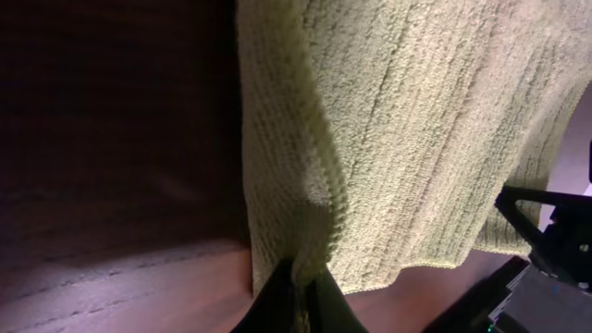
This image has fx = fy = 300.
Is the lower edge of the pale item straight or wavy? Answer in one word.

Wavy

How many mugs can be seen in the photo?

There are no mugs in the photo.

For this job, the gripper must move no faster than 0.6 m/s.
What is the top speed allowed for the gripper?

The gripper may move at up to 0.6 m/s.

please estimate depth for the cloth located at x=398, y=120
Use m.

~0.117 m

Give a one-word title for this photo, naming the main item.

Cloth

